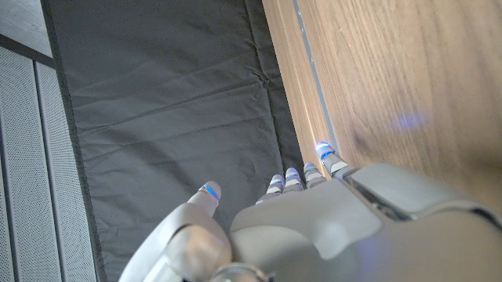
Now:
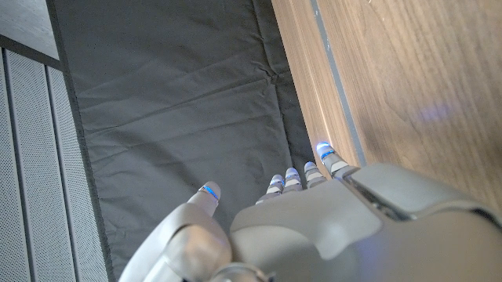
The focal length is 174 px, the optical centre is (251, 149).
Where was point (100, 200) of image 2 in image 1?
[92, 198]
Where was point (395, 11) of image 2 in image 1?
[357, 41]
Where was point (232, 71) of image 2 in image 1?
[226, 75]
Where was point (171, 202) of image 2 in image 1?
[165, 200]
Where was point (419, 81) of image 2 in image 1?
[373, 97]
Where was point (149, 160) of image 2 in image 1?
[143, 158]
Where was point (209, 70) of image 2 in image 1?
[204, 73]
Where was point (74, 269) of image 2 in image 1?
[61, 269]
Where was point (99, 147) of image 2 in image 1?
[92, 145]
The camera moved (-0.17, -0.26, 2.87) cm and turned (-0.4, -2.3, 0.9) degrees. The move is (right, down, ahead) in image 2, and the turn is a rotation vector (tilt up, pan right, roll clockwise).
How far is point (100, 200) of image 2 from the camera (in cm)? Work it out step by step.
Same point in image 1: (92, 198)
Lens distortion: small
Corrected for the turn = (92, 198) rotated by (0.4, 2.3, -0.9) degrees = (105, 197)
Disparity in x = 105 - 100 = 5 px, too small to triangulate
Estimated depth ≈ 67.0 cm
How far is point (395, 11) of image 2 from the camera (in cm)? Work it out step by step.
Same point in image 1: (357, 41)
Lens distortion: small, but non-square pixels can throw off triangulation
Estimated depth ≈ 12.1 cm
